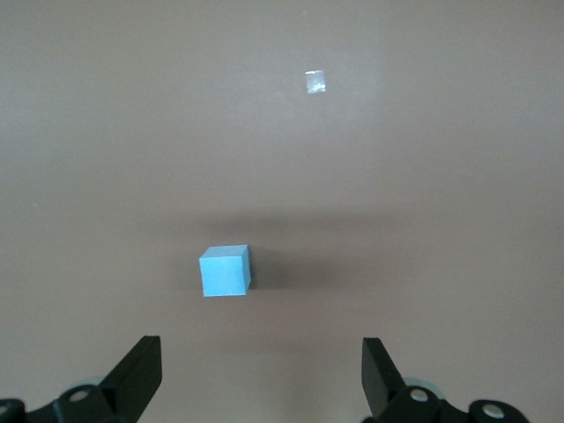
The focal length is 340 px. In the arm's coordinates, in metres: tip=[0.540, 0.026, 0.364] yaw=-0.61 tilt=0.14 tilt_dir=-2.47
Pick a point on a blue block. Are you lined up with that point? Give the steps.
Blue block: at (226, 270)
Where the gripper would land: (287, 202)
Offset right in the picture ≈ -0.087 m
Offset up in the picture ≈ -0.087 m
Picture right, in the arm's axes = (cos(yaw), sin(yaw)) = (cos(-0.61), sin(-0.61)) = (0.820, -0.573)
Picture up, in the arm's axes = (-sin(yaw), cos(yaw)) = (0.573, 0.820)
Move = offset right × picture right + offset up × picture up = -0.087 × (0.820, -0.573) + (-0.087) × (0.573, 0.820) = (-0.121, -0.021) m
Goal = tip + move = (0.540, 0.026) + (-0.121, -0.021) = (0.419, 0.005) m
Distance to move = √((-0.121)² + (-0.021)²) = 0.123 m
Lined up (within 0.02 m)? 0.123 ≥ 0.02, so no
